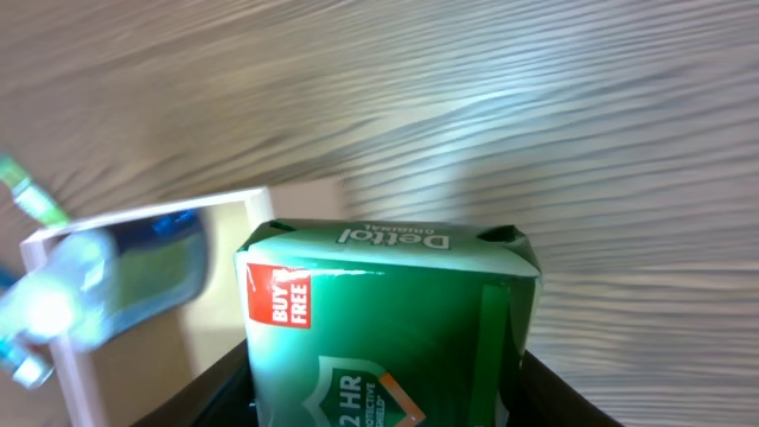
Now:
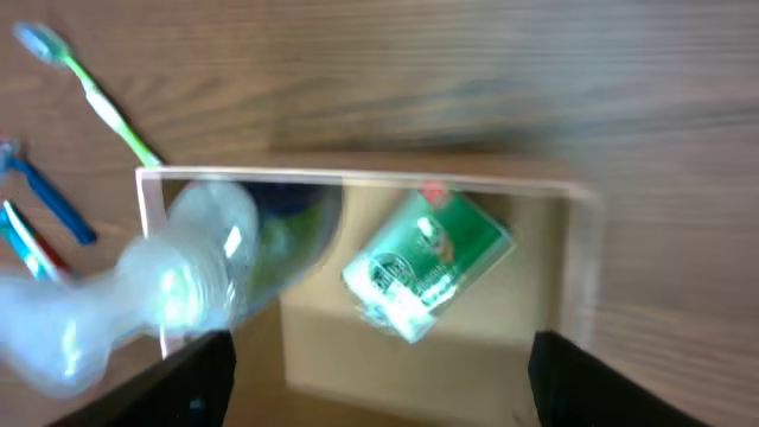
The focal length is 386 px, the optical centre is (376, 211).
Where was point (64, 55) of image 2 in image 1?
[5, 167]
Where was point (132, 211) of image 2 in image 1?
hidden
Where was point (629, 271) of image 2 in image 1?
hidden
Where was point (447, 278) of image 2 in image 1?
hidden
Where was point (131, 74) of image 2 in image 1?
[56, 170]
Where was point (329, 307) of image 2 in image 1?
[219, 320]
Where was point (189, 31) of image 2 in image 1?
[91, 133]
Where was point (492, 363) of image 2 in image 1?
hidden
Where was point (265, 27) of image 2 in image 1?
[140, 123]
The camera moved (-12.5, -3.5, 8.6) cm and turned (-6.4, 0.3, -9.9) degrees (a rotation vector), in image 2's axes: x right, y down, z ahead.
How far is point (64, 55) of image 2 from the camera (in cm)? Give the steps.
In image 1: (5, 167)
Lens distortion: small
With the camera's turn undone = (5, 167) rotated by (6.4, -0.3, 9.9) degrees = (8, 56)
Disparity in x = 8 − 64 = -56 px
Pixels from centre = 8 − 376 = -368 px
Depth = (focal length × move right − pixels from centre × move ahead) / disparity = (386 × (-12.5) − (-368) × 8.6) / (-56) = (-4825 − (-3164.8)) / (-56) = -1660.2 / (-56) = 29.6 cm
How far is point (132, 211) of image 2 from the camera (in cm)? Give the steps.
In image 1: hidden, so can't triangulate
Depth by eye ≈ 32.5 cm
